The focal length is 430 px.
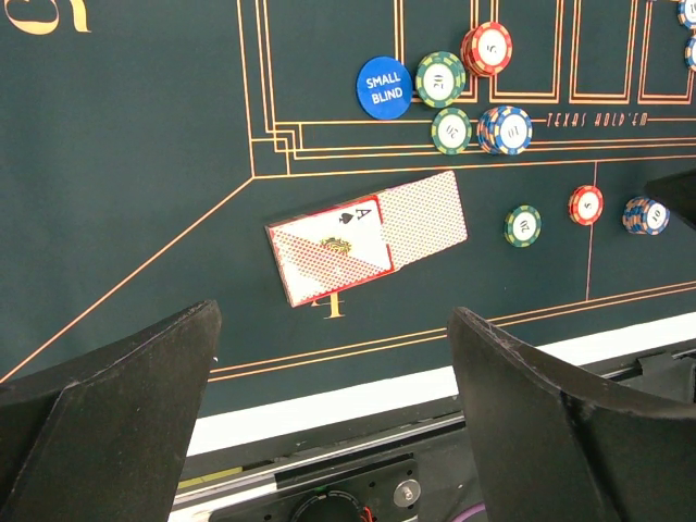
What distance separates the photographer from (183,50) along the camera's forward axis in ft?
0.97

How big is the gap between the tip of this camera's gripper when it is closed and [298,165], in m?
0.21

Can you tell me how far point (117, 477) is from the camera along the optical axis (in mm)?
86

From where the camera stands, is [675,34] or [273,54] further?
[675,34]

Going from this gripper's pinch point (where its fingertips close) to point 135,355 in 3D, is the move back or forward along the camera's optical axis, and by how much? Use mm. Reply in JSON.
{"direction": "back", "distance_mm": 54}

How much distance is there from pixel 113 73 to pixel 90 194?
0.08 meters

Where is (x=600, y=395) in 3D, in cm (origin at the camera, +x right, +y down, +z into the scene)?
(4.5, 2.3, 7.5)

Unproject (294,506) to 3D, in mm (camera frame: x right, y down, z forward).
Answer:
(-46, 216, 381)

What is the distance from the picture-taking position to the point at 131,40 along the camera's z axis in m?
0.28

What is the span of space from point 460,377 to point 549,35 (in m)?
0.39

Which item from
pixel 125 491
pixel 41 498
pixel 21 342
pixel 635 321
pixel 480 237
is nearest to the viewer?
pixel 41 498

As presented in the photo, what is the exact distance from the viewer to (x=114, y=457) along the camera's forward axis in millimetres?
85

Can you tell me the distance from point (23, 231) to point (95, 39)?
0.14 meters

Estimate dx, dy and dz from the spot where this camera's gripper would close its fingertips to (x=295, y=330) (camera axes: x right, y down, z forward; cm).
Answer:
(-3.8, 3.7, 21.2)

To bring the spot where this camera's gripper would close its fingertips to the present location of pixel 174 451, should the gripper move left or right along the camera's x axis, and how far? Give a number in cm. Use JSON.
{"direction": "left", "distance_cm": 4.1}

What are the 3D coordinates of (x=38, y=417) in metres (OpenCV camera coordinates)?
(-0.047, 0.023, 0.064)

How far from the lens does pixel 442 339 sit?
412mm

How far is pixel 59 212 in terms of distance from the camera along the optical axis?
0.29 m

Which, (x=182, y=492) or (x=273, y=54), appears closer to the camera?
(x=273, y=54)

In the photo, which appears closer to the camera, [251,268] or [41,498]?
[41,498]

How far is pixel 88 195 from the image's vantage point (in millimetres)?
293

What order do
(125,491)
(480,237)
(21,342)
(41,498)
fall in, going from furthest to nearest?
(480,237) > (21,342) > (125,491) > (41,498)

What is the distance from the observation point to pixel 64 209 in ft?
0.95

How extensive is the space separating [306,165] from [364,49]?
4.05 inches

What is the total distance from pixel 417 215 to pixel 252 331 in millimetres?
165

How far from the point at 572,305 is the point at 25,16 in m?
0.52

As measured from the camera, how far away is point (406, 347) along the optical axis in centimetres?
40.0
